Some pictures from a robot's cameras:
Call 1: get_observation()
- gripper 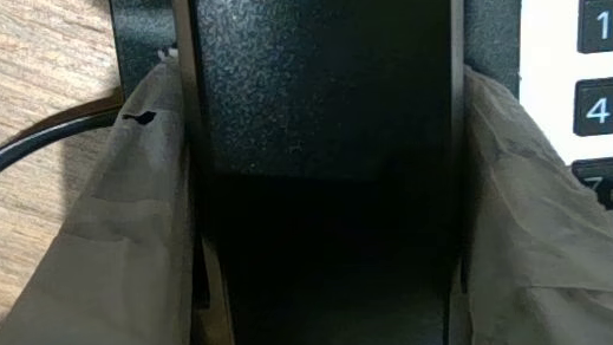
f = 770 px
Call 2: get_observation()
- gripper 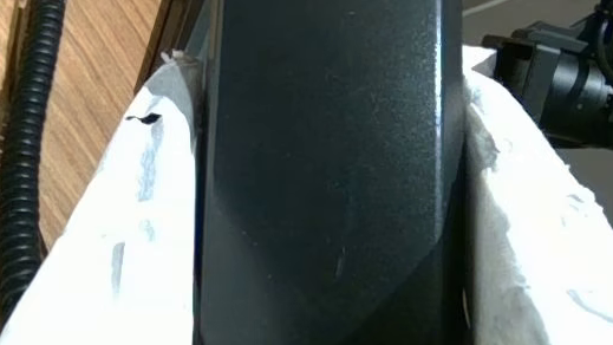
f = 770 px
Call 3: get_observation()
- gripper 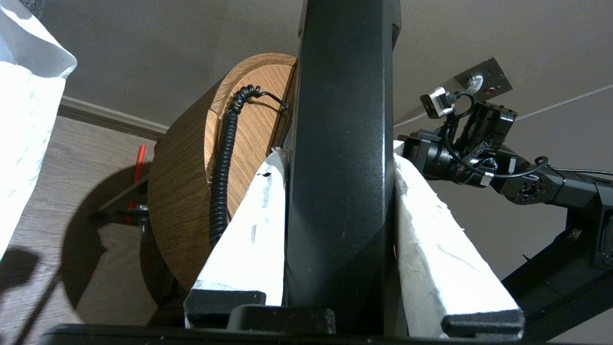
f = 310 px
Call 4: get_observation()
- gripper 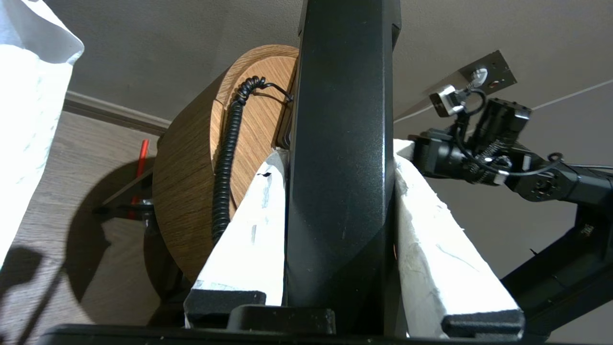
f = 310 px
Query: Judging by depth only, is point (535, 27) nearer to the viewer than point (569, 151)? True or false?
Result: True.
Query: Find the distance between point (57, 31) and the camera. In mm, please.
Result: Maybe 178 mm.
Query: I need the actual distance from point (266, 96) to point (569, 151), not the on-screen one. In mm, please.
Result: ~840 mm
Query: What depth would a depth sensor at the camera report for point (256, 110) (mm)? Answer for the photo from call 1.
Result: I'd estimate 112 mm.
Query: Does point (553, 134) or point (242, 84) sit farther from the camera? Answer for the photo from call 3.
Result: Point (553, 134) is farther.
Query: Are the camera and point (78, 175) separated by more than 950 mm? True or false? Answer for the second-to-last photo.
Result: False.
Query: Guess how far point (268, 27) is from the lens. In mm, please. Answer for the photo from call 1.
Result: Approximately 110 mm.
